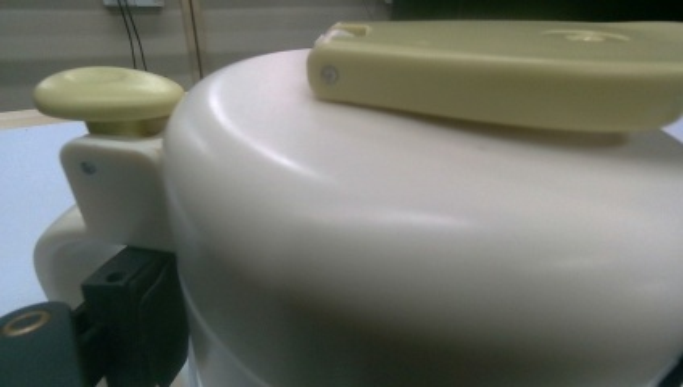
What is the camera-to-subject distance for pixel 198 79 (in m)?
1.345

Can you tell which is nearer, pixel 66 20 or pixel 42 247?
pixel 42 247

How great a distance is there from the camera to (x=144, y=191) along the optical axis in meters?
0.053

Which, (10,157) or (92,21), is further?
(92,21)

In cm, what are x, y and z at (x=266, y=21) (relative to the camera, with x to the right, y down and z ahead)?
(-29.7, -68.1, 137.8)

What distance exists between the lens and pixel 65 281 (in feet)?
0.213

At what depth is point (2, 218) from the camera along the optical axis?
0.614ft

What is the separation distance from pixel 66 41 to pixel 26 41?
0.091 m

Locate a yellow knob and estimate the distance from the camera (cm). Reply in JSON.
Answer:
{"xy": [108, 92], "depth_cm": 5.4}

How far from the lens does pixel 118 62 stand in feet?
3.766

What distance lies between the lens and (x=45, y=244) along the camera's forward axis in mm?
61

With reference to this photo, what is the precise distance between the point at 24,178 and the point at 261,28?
1341 mm

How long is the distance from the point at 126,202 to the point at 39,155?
9.98 inches

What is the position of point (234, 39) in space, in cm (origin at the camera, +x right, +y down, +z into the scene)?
(-41.7, -59.9, 135.1)

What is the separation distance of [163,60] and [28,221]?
4.099 feet

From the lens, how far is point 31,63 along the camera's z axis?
1024mm

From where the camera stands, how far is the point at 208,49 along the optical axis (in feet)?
4.308

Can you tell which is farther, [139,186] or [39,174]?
[39,174]

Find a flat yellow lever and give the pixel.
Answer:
(498, 73)
